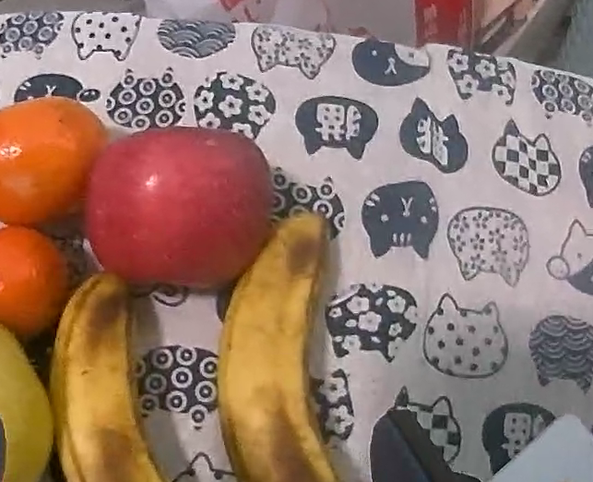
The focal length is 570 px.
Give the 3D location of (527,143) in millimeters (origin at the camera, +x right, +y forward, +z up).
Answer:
(117, 266, 49)

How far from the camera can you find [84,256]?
24.8cm

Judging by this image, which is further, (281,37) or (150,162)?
(281,37)

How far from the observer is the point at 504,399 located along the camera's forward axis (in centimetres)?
23.3

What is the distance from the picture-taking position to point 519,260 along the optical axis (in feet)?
0.84

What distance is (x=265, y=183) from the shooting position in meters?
0.22

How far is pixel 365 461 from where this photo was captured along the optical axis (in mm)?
220

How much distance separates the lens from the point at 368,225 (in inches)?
10.13

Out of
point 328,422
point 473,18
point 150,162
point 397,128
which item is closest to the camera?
point 150,162

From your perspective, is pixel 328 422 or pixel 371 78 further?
pixel 371 78

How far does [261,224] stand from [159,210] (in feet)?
0.14

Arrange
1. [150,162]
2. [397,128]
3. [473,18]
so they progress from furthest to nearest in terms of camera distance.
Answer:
[473,18] > [397,128] > [150,162]

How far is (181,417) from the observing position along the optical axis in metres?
0.22

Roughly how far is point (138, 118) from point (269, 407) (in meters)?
0.16

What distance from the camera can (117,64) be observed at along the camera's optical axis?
282mm

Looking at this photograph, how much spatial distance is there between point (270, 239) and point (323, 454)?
0.286ft

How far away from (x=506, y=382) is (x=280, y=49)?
0.19 meters

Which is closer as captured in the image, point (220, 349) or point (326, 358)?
point (220, 349)

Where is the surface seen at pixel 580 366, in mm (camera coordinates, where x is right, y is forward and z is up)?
(135, 238, -55)

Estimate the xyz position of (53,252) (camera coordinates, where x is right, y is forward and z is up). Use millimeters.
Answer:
(-98, 216, -4)

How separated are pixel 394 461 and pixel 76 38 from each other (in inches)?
10.84

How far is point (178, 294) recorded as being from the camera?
247 millimetres

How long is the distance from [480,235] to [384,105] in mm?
77
